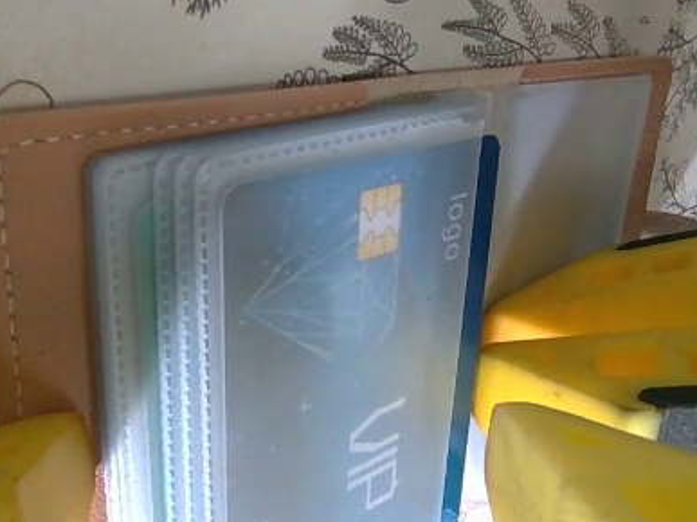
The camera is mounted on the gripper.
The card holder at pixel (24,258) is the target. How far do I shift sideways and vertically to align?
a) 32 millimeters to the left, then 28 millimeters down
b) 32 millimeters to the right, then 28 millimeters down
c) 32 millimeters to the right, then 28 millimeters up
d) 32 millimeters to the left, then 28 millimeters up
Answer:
d) 32 millimeters to the left, then 28 millimeters up
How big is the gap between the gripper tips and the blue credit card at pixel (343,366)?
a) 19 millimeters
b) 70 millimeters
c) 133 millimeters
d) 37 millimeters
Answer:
a) 19 millimeters
